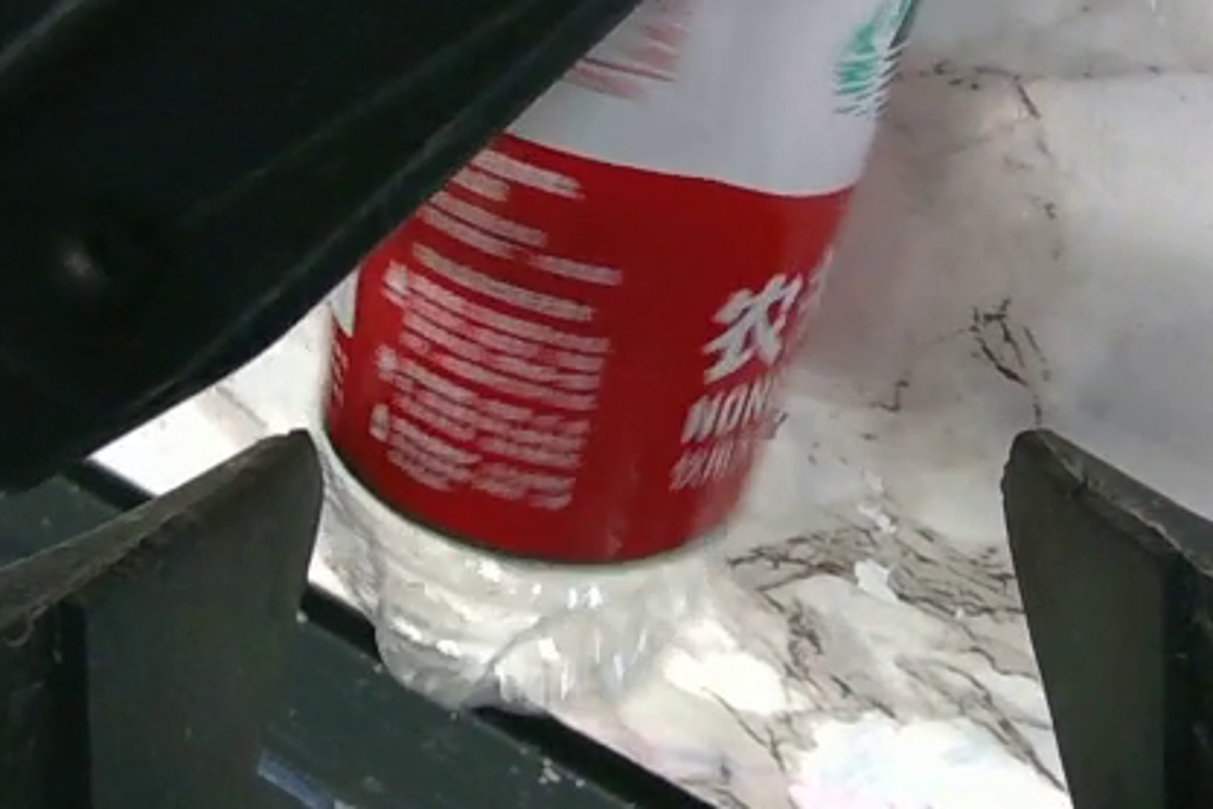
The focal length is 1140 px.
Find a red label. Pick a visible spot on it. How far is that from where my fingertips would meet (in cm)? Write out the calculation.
Where the fingertips would meet: at (668, 461), depth ≈ 14.9 cm
Red label: at (559, 362), depth ≈ 11.9 cm
Ahead = object depth - fingertip depth = 11.9 - 14.9 = -3.0 cm
Right of the fingertips ≈ -1.0 cm
Down from the fingertips ≈ -1.4 cm
Distance = √(ahead² + right² + down²) = √((-3.0)² + (-1.0)² + (-1.4)²) = 3.5 cm
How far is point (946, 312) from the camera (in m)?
0.167
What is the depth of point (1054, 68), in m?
0.147
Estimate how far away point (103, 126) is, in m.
0.076
